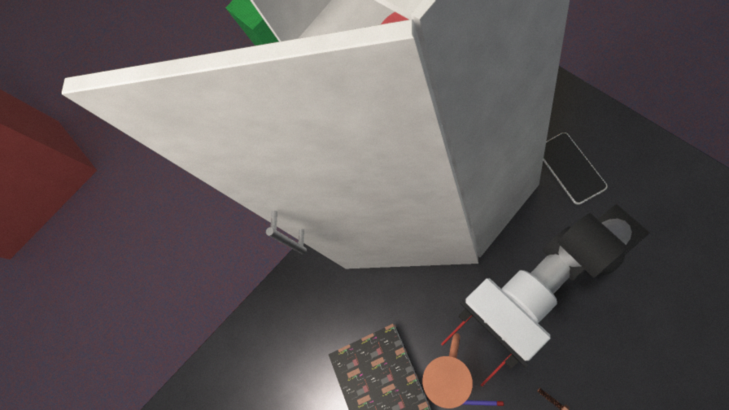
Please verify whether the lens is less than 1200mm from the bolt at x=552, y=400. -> Yep
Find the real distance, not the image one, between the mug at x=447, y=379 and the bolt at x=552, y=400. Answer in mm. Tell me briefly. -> A string stretched from the mug at x=447, y=379 to the bolt at x=552, y=400 would measure 280mm.
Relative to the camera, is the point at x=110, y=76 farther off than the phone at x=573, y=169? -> Nope
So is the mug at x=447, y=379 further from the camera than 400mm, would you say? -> Yep
